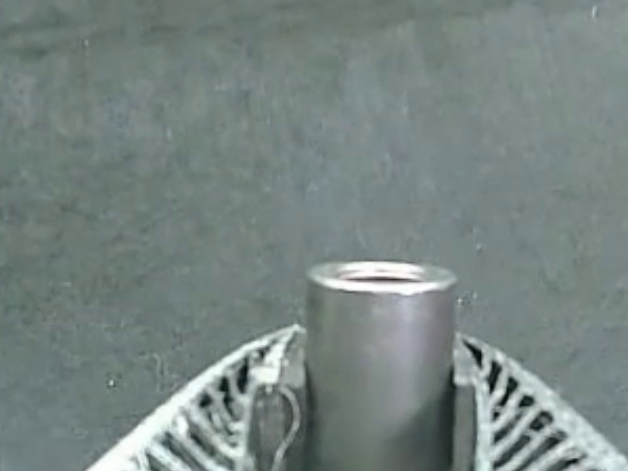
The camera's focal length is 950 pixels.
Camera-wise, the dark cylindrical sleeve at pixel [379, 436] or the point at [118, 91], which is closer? dark cylindrical sleeve at pixel [379, 436]
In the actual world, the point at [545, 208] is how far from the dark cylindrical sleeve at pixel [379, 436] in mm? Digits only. 211
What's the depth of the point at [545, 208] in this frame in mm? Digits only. 316
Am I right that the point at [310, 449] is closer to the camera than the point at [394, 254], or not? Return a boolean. true
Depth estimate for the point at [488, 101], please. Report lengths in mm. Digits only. 330
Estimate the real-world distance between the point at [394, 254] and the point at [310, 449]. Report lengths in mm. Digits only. 186
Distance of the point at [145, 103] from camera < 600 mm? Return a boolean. true
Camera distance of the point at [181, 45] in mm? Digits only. 332
